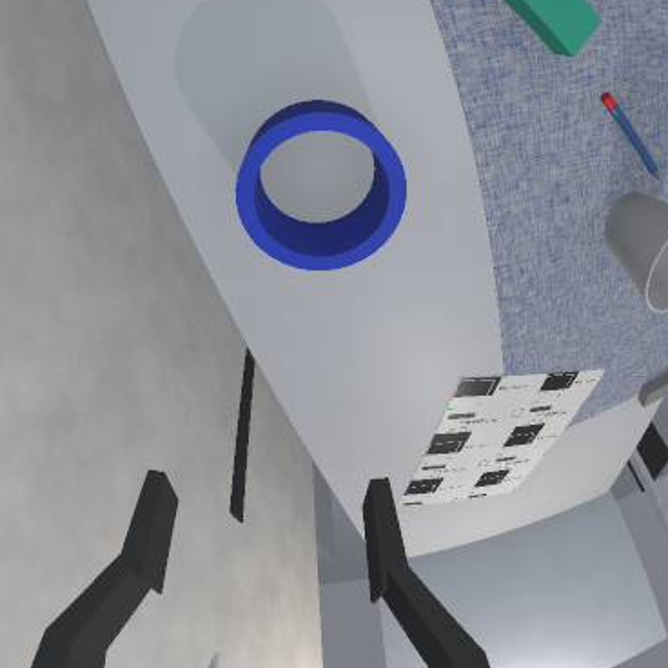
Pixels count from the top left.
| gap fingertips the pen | 13.4 inches. |
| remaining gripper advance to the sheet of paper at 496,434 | 8.1 inches. |
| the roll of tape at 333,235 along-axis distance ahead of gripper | 6.9 inches. |
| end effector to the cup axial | 5.7 inches. |
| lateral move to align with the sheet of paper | 9.8 inches to the right. |
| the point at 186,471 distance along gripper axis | 7.1 inches. |
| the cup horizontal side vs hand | Right. |
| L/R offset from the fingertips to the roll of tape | 1.2 inches to the right. |
